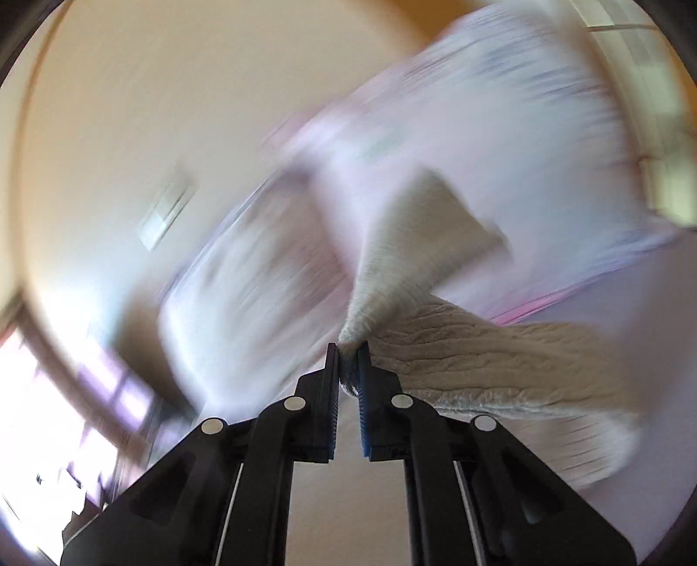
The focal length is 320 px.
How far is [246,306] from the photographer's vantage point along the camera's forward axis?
44.2 cm

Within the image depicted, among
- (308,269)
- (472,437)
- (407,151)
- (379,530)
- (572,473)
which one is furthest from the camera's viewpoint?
(308,269)

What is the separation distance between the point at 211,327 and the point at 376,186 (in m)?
0.358

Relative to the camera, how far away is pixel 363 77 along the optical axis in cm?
40.7

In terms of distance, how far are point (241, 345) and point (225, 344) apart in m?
0.040

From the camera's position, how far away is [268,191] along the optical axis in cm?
39.8

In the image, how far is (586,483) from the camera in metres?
0.138

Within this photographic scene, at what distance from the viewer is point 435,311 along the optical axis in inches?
5.03

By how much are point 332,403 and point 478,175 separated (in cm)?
25.8

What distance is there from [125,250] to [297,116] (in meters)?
0.644

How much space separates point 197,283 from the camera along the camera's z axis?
49.7 centimetres

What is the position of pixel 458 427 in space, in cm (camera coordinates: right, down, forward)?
(2.6, 3.2, 6.8)

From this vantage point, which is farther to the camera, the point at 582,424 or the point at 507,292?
the point at 507,292

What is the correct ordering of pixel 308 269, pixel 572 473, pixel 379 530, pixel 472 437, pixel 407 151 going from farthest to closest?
pixel 308 269 → pixel 407 151 → pixel 379 530 → pixel 572 473 → pixel 472 437

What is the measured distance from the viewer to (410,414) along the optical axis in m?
0.069

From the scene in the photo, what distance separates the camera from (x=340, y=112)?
332mm

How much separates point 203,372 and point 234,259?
23.2 cm

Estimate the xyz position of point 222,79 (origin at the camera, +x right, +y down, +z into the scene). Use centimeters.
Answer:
(-25.3, -42.5, 43.8)

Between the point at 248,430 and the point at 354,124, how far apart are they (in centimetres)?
34.8

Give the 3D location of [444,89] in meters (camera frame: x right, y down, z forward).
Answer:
(0.089, -0.207, 0.241)

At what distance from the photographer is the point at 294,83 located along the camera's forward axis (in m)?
0.430

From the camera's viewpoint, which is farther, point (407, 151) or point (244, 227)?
point (244, 227)

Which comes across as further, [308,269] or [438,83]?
[308,269]
